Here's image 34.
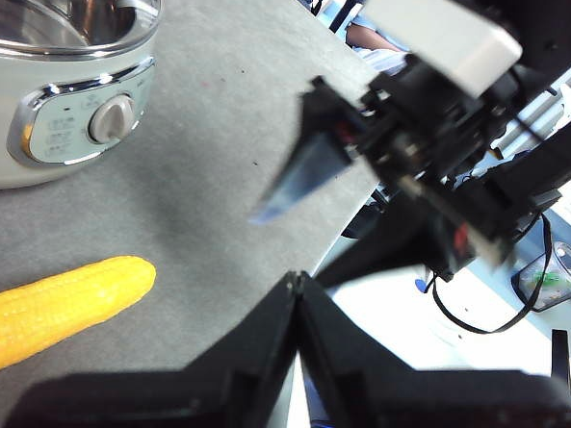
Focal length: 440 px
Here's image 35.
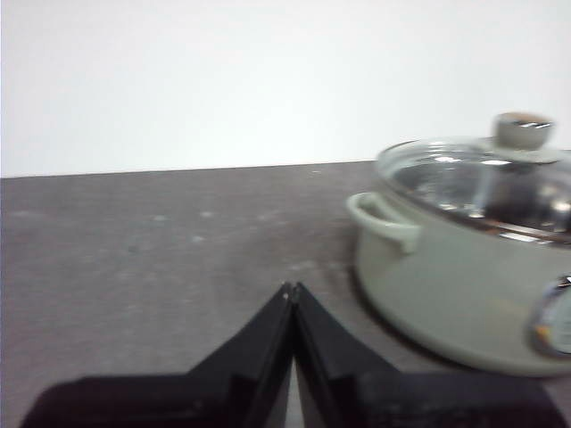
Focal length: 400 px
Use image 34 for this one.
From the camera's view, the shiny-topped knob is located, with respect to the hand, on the left.
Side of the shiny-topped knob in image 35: right.
